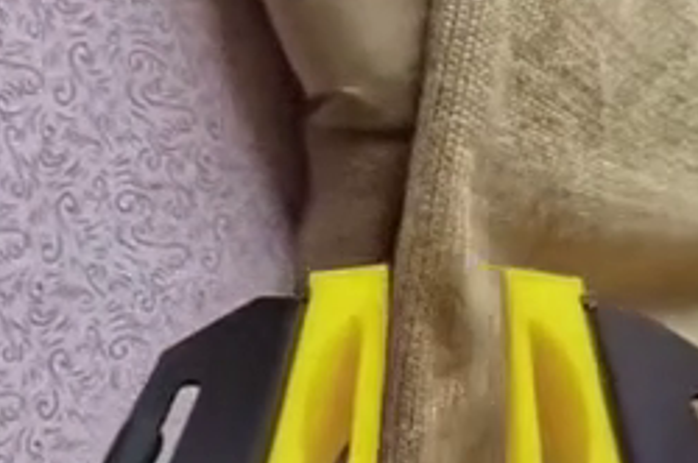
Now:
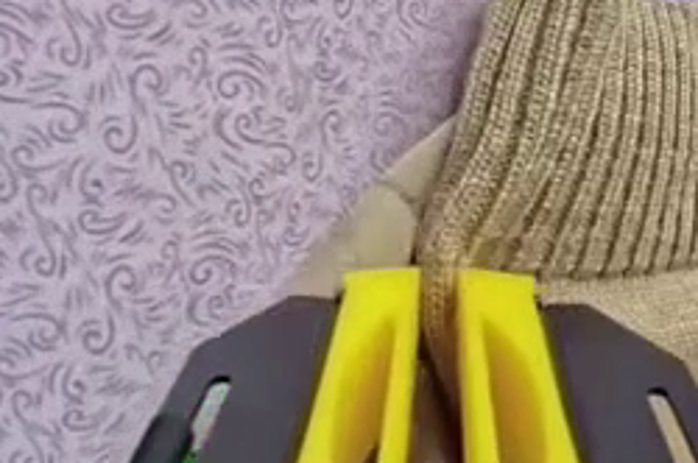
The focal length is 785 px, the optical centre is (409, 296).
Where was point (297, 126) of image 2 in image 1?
[28, 211]
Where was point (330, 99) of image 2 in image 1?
[62, 182]
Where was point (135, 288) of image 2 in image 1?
out of view
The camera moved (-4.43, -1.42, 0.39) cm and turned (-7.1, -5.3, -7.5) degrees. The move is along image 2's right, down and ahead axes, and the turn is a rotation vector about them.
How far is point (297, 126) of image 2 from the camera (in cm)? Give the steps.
In image 1: (28, 211)
Lens distortion: too large to triangulate
Estimated depth: about 16.7 cm
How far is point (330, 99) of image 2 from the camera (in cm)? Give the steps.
In image 1: (62, 182)
Lens distortion: too large to triangulate
Estimated depth: about 17.2 cm
